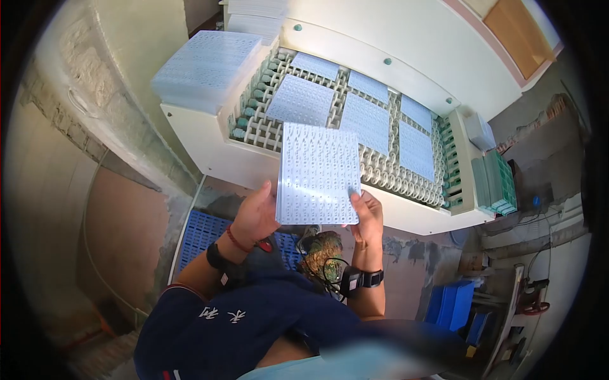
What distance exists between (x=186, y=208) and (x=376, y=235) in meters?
1.214

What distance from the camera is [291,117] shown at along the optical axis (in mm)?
458

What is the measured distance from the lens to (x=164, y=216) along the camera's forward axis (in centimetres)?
112.4

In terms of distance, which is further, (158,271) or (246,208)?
(158,271)

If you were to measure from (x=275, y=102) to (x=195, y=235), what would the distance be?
1045 mm

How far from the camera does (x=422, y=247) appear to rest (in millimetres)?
1464

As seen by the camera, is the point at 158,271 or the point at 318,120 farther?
the point at 158,271

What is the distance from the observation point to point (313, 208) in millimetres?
320

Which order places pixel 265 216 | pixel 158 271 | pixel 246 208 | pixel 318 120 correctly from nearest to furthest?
pixel 246 208
pixel 265 216
pixel 318 120
pixel 158 271

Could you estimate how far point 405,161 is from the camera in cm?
49.5

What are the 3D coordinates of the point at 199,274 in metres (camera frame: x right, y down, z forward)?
(-0.199, 0.182, 0.319)

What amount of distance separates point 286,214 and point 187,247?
111.4 cm

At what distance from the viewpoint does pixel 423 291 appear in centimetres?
132.7

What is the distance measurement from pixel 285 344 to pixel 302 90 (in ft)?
1.810

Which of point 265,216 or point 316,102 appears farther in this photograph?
point 316,102

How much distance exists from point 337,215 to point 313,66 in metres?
0.480

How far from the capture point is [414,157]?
50.8cm

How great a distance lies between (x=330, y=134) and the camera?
35.3cm

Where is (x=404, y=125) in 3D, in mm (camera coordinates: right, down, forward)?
(336, -184, 538)

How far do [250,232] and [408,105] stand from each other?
666mm

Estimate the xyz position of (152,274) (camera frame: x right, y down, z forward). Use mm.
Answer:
(-1022, 634, 951)

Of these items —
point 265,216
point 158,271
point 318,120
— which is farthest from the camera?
point 158,271

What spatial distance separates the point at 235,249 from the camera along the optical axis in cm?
32.6
